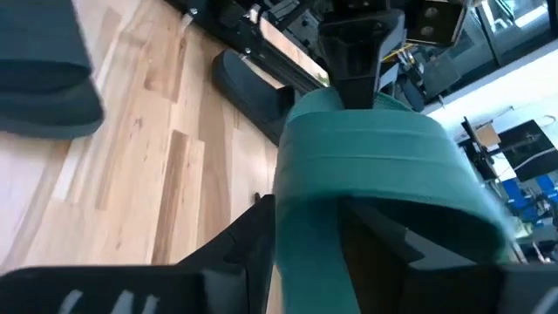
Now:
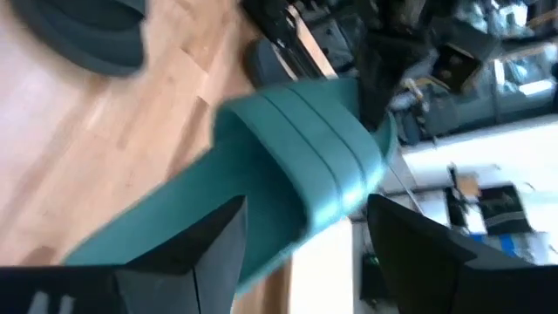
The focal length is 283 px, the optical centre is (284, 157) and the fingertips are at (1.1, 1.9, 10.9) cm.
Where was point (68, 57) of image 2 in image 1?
[19, 132]
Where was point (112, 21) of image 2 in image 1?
[58, 83]
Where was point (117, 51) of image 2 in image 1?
[71, 111]
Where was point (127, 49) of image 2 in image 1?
[82, 106]
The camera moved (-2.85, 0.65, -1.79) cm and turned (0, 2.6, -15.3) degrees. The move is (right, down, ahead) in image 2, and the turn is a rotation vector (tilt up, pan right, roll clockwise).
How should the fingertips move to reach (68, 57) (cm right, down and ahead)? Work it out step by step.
In image 1: (19, 132)
Lens distortion: small
Corrected for the turn = (19, 132) rotated by (0, -2.6, 15.3) degrees = (11, 57)
Parallax in x = 11 - 68 = -57 px
Pixels from centre = 11 - 284 = -273 px
Depth = (focal length * move right - pixels from centre * move ahead) / parallax = (283 * (-2.85) - (-273) * (-1.79)) / (-57) = (-806.55 - 488.67) / (-57) = -1295.22 / (-57) = 22.7 cm
Right of the camera ≈ -17.6 cm
Down from the camera ≈ -8.2 cm
Offset = (right, down, depth) - fingertips = (-17.6, -8.2, 22.7) - (1.1, 1.9, 10.9) = (-18.7, -10.1, 11.8) cm
Between the fingers? no
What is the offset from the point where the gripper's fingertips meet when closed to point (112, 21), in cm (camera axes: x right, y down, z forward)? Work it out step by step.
In image 1: (58, 83)
Lens distortion: small
Corrected for the turn = (58, 83) rotated by (0, -2.6, 15.3) degrees = (65, 19)
Parallax in x = 65 - 112 = -47 px
Pixels from centre = 65 - 284 = -219 px
Depth = (focal length * move right - pixels from centre * move ahead) / parallax = (283 * (-2.85) - (-219) * (-1.79)) / (-47) = (-806.55 - 392.01) / (-47) = -1198.56 / (-47) = 25.5 cm
Right of the camera ≈ -15.8 cm
Down from the camera ≈ -12.5 cm
Offset = (right, down, depth) - fingertips = (-15.8, -12.5, 25.5) - (1.1, 1.9, 10.9) = (-16.9, -14.4, 14.6) cm
Between the fingers? no
